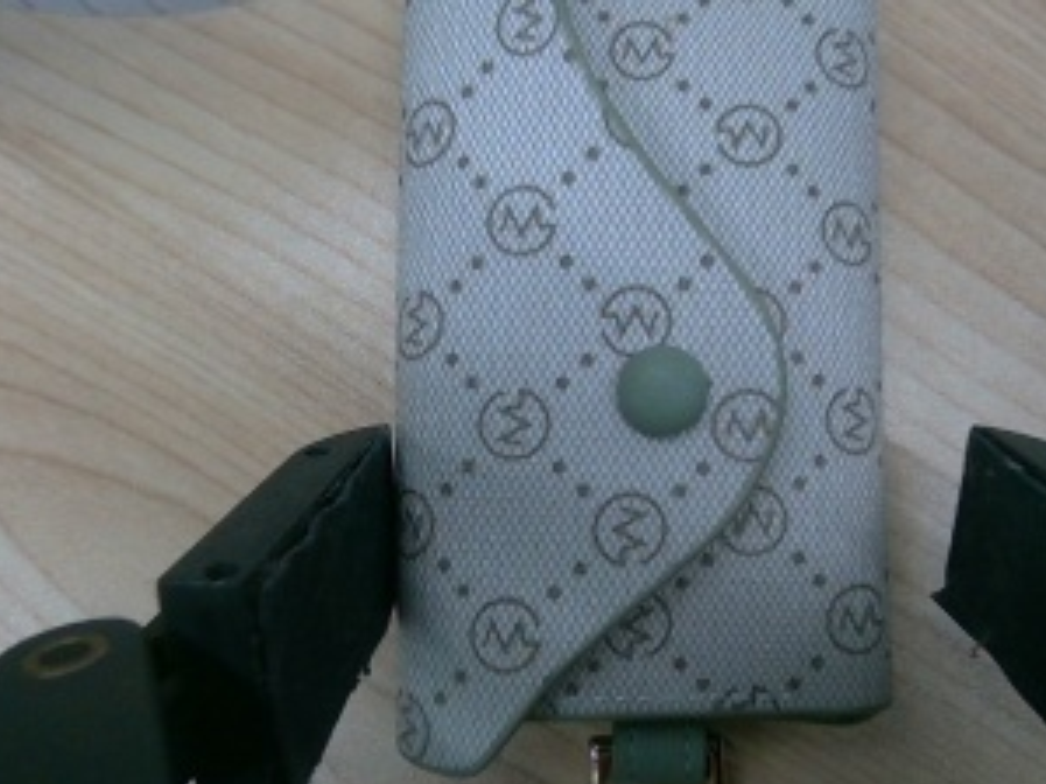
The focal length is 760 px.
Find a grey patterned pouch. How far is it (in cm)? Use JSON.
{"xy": [641, 362], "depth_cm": 8.6}
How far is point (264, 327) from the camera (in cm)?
11.5
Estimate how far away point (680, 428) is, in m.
0.086
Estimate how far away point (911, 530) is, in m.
0.113
